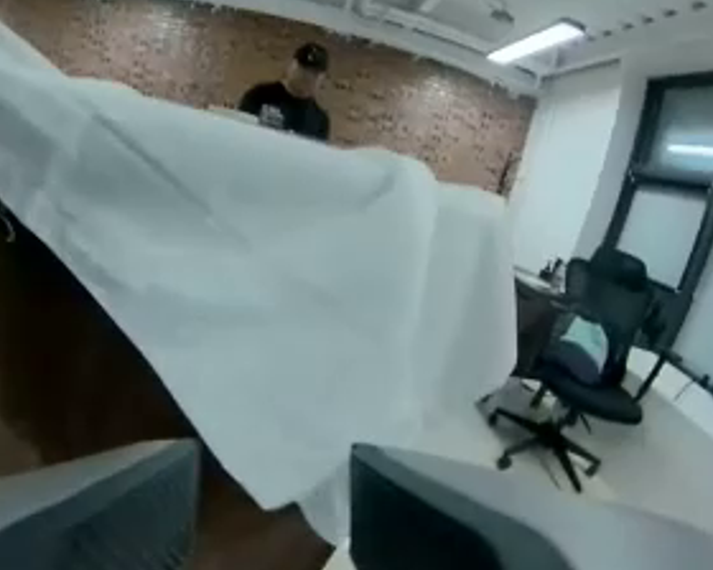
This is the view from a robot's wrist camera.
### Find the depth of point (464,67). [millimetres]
approx. 3691 millimetres

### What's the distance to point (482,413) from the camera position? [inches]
approx. 85.3 inches

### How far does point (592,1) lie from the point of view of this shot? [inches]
approx. 92.0 inches

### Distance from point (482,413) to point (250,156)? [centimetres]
approx. 227.1 centimetres

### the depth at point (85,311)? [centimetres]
approx. 21.0 centimetres

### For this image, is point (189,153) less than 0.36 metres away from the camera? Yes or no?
yes

